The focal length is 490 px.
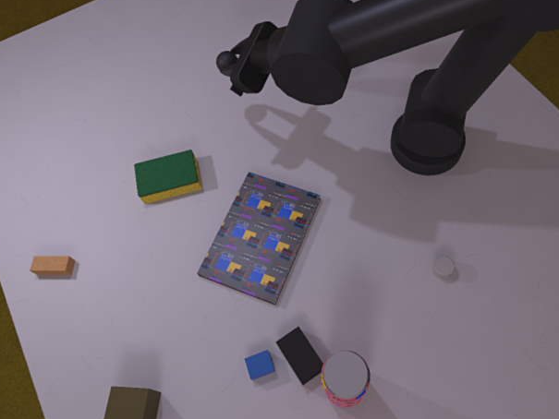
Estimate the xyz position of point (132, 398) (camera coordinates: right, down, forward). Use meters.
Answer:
(-0.210, 0.271, 0.734)

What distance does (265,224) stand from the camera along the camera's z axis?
2.868ft

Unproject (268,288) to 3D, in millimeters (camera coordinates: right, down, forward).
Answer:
(-18, 130, 824)

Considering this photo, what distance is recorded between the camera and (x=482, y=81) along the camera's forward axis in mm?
681

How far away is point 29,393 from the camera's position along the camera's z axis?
5.086 feet

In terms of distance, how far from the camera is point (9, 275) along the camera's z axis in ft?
2.962

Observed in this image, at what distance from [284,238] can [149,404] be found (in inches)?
12.90

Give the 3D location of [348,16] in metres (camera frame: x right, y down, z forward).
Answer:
(0.087, -0.242, 0.609)

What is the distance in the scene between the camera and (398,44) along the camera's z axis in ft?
1.977

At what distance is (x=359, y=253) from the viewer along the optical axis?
0.847 m

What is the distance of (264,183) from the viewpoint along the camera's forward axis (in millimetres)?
910

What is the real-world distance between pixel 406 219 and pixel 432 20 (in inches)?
15.05

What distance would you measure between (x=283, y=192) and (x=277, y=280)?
0.539ft

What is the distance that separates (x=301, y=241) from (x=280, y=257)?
5.1cm

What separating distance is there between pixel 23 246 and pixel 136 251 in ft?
0.687

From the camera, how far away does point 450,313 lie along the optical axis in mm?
786

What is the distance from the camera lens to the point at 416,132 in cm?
80.2

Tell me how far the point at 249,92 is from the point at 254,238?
24.9 cm
